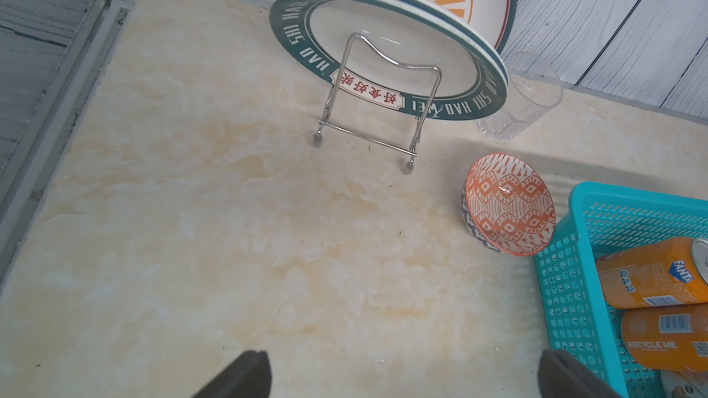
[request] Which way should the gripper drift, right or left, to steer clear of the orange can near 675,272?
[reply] Left
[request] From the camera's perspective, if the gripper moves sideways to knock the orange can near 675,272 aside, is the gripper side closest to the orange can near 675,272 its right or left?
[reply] Right
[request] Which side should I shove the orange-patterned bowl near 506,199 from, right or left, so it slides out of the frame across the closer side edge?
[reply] Left
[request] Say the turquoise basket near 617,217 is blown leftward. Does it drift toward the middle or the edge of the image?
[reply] The middle
